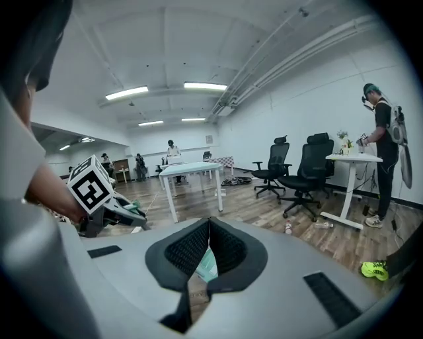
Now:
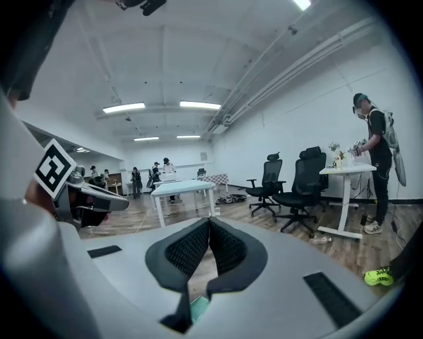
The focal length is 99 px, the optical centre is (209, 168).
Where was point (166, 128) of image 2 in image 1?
[171, 111]
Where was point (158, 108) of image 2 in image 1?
[162, 91]
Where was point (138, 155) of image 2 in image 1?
[143, 140]
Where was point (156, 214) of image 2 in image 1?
[164, 195]
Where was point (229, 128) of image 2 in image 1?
[235, 110]
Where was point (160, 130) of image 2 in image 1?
[164, 114]
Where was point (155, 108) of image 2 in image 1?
[158, 91]
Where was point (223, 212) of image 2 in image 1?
[229, 193]
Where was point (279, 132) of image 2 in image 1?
[287, 115]
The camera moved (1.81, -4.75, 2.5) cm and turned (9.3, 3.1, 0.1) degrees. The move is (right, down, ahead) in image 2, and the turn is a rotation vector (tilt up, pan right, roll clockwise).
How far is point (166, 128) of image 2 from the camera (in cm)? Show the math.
Same point in image 1: (171, 111)
Lens distortion: too large to triangulate
Estimated depth ≈ 501.9 cm
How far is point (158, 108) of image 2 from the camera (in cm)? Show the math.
Same point in image 1: (162, 91)
Lens distortion: too large to triangulate
Estimated depth ≈ 327.5 cm
